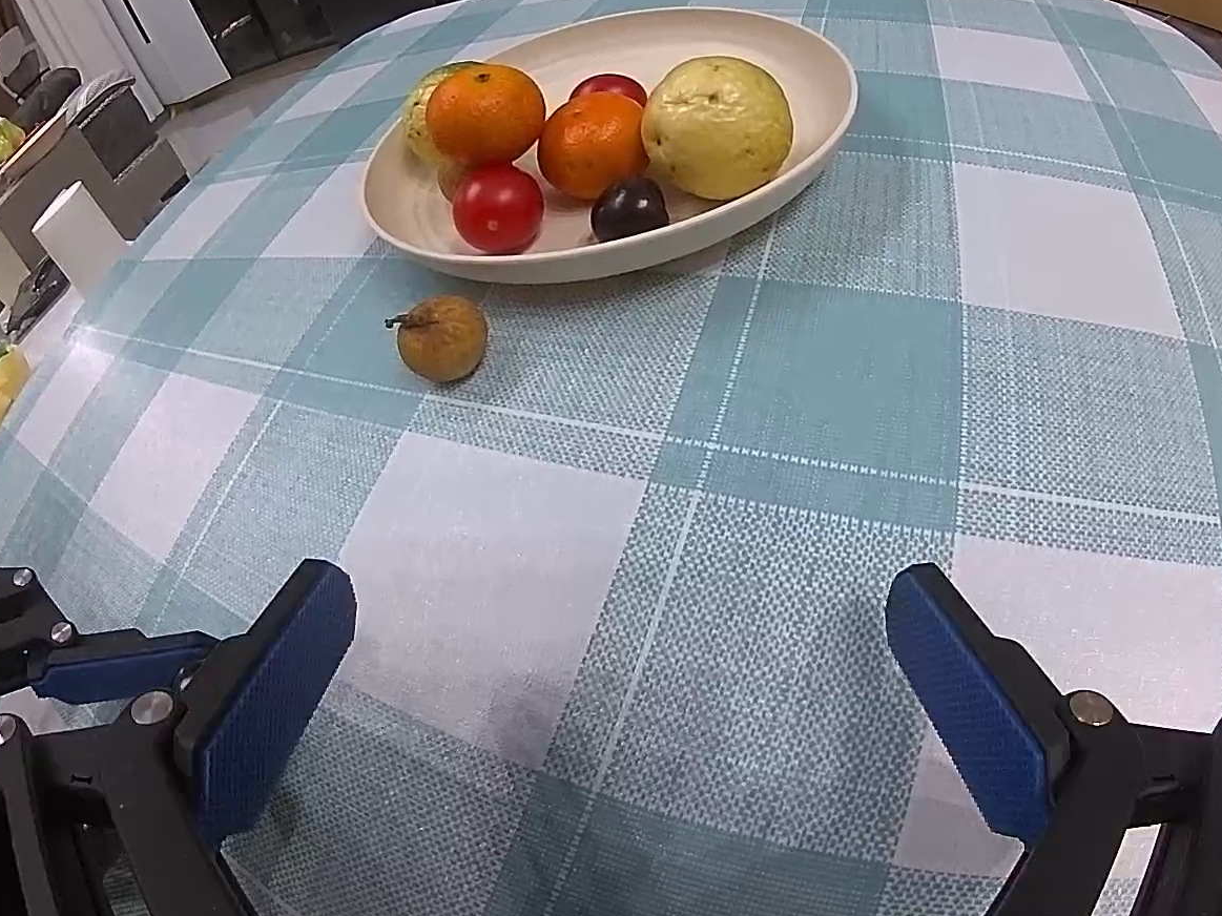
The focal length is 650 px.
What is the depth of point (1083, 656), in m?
0.11
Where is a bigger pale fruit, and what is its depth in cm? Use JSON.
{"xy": [716, 124], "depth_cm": 18.7}
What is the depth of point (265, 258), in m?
0.29
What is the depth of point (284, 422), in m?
0.21
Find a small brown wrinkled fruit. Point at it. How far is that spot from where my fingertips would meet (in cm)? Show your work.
Where the fingertips would meet: pixel (627, 571), depth ≈ 12.9 cm
Small brown wrinkled fruit: pixel (441, 333), depth ≈ 18.6 cm
Ahead = object depth - fingertip depth = 18.6 - 12.9 = 5.7 cm
Right of the fingertips ≈ -5.5 cm
Down from the fingertips ≈ -5.4 cm
Distance = √(ahead² + right² + down²) = √(5.7² + (-5.5)² + (-5.4)²) = 9.6 cm
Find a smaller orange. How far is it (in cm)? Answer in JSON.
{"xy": [488, 110], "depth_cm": 20.4}
